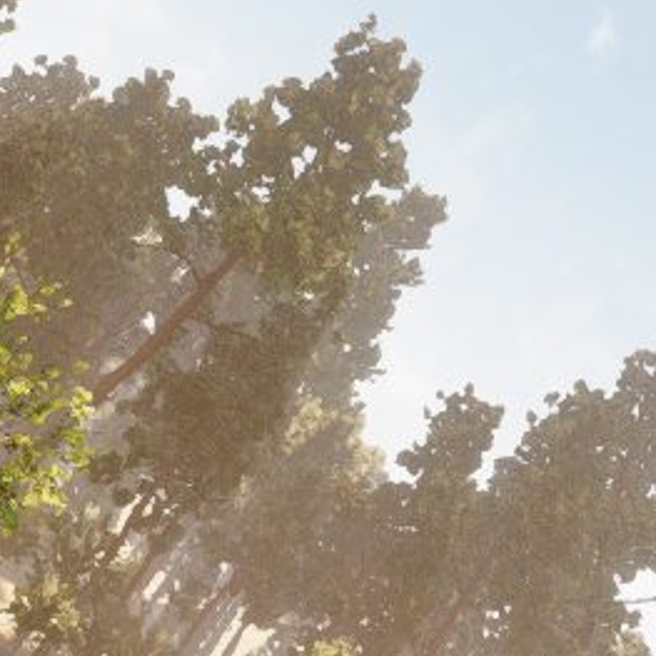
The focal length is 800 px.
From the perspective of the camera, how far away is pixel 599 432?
77.5 m

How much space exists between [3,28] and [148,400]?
30101 mm

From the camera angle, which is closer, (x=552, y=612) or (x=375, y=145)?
(x=375, y=145)

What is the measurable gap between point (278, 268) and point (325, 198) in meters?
7.49

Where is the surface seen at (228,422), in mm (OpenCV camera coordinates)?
(-7131, 6358, 64434)

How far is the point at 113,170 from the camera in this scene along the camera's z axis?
68558 mm

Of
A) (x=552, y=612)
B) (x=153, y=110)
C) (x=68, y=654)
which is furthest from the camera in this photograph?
(x=552, y=612)

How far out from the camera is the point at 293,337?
2682 inches

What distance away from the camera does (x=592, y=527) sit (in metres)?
78.4

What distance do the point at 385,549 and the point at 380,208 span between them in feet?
103

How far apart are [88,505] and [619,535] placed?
51.2 metres

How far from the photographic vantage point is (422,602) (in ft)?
229

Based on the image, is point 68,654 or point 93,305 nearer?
point 93,305

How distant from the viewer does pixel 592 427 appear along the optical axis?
3013 inches

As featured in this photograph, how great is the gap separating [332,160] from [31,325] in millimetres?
27297

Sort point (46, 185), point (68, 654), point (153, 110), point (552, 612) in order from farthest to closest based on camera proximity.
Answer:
point (552, 612) > point (68, 654) > point (153, 110) > point (46, 185)

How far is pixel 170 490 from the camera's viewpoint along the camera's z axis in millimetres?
67319

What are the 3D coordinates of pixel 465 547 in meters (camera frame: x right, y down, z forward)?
(14.00, 20.39, 82.69)

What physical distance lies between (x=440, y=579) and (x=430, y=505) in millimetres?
6016

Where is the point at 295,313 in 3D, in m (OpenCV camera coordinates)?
(-2.34, -1.94, 68.27)

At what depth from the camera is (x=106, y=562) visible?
194 ft

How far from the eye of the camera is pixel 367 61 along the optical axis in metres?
69.3

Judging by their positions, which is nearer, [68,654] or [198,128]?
[198,128]
